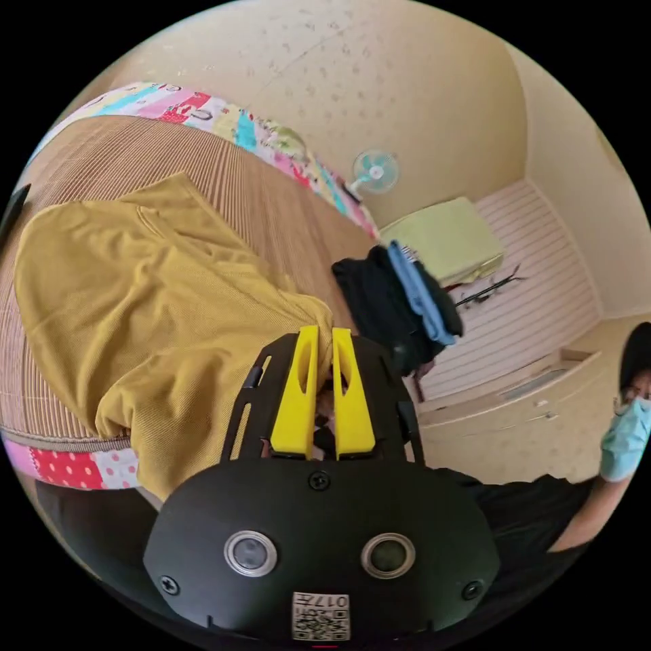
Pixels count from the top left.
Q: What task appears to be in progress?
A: It appears that a piece of clothing is being folded or arranged with the gripper.
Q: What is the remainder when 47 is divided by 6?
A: The remainder is 5.
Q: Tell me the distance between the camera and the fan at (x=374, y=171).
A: Approx. 38.8 inches
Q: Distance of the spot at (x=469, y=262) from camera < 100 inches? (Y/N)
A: Y
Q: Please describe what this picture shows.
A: A fisheye view shows a black gripper with yellow fingers at a yellow garment on a woven mat, with a pile of dark and blue fabric, a fan and a person wearing a face mask also in view.
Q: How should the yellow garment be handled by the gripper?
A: It should be grasped gently by an edge and moved slowly so that the fabric does not snag or bunch up.
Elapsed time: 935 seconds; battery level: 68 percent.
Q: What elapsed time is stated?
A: 935 seconds
